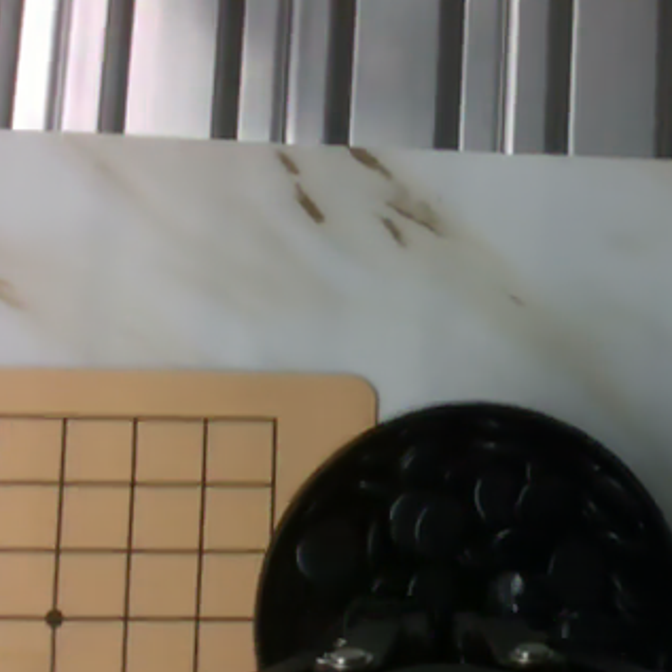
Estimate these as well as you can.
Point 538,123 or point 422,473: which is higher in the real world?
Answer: Point 422,473.
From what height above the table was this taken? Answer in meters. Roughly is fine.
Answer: 0.34 metres.
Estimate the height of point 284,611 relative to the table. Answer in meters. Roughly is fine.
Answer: 0.04 metres.
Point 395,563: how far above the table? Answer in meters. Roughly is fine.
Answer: 0.04 metres.
